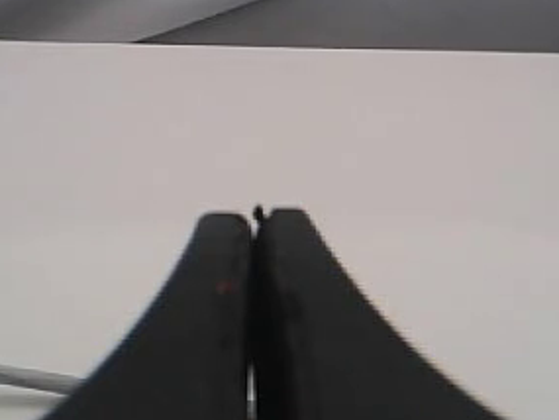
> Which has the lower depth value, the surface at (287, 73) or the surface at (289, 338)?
the surface at (289, 338)
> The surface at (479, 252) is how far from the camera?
0.485 meters
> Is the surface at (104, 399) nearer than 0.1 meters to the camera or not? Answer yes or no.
yes
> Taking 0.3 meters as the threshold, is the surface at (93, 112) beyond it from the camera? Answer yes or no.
yes
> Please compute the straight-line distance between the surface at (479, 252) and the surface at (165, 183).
0.166 meters
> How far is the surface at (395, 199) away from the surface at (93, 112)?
0.193 meters
